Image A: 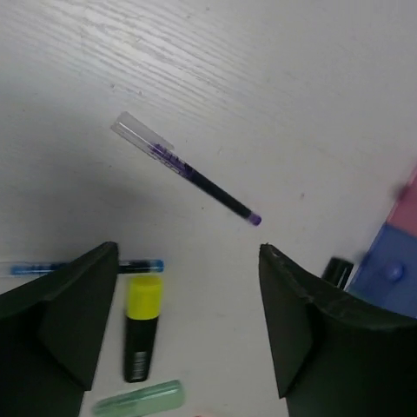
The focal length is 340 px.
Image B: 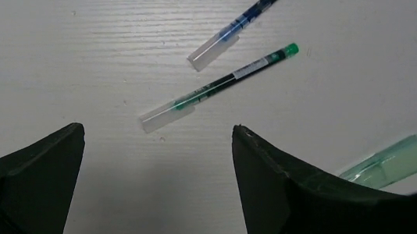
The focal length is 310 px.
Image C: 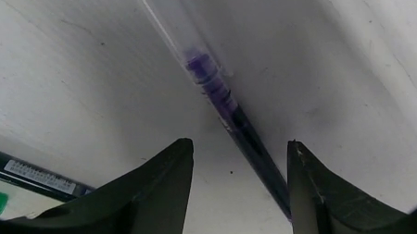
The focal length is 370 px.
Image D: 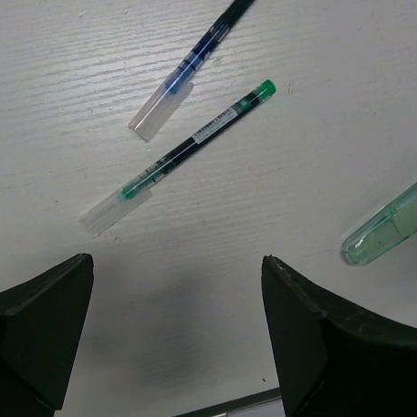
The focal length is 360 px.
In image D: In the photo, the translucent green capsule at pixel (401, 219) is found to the right of the gripper.
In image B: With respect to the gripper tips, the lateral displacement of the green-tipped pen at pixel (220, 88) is 4.8 cm to the right.
